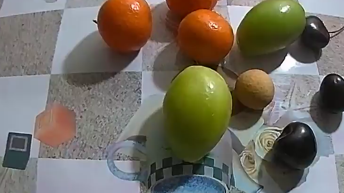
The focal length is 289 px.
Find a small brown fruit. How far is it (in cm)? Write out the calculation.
Pixel: (255, 89)
Edge pixels: (253, 69), (253, 111)
Span in the image = 111 - 69 = 42 px
Actual span: about 2.6 cm
Depth = focal length * actual span / span in the image = 289 * 2.6 / 42 = 17.9 cm
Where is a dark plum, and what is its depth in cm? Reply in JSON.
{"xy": [296, 144], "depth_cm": 15.8}
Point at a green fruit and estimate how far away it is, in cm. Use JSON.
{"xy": [196, 113], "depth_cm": 15.2}
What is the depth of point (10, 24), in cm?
21.6
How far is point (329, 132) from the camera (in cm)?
18.2
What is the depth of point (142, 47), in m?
0.20
